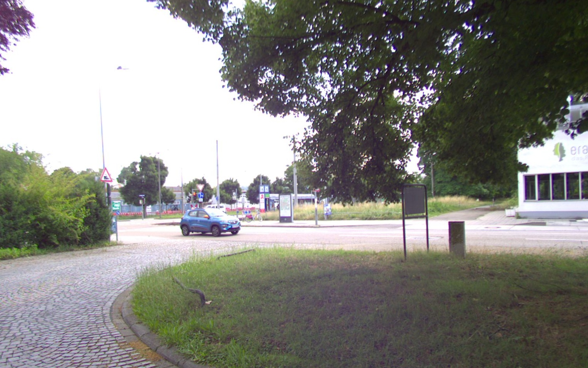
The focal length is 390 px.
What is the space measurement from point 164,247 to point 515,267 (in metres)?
14.2

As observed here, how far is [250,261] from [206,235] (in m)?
9.78

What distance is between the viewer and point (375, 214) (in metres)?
31.7

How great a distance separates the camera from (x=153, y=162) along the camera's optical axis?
240ft

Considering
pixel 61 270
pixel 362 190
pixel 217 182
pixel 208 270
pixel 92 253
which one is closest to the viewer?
pixel 362 190

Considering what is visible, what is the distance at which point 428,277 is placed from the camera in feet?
23.2

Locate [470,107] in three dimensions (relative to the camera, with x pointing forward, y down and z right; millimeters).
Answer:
(8531, -1540, 3644)

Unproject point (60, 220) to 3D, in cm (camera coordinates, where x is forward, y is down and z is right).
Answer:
(1437, 138, -915)

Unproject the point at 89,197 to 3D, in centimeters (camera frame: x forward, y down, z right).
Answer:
(1677, 55, -924)

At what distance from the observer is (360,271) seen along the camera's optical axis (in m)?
8.27

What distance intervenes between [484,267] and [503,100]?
315 centimetres

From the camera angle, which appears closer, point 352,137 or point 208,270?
point 352,137

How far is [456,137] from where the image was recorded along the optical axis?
822 centimetres

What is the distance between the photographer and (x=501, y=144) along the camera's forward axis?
313 inches

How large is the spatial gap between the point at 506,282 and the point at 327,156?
4.14m

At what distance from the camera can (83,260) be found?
45.8 feet

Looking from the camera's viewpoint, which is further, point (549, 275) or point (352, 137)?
point (352, 137)

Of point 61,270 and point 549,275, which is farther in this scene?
point 61,270

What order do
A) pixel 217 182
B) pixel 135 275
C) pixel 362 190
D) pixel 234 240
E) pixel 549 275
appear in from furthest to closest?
pixel 217 182 → pixel 234 240 → pixel 135 275 → pixel 362 190 → pixel 549 275

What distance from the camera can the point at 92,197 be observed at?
16.9 meters

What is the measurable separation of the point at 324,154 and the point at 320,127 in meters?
0.59

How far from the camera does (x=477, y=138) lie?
8.78 m

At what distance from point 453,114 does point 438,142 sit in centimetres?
98
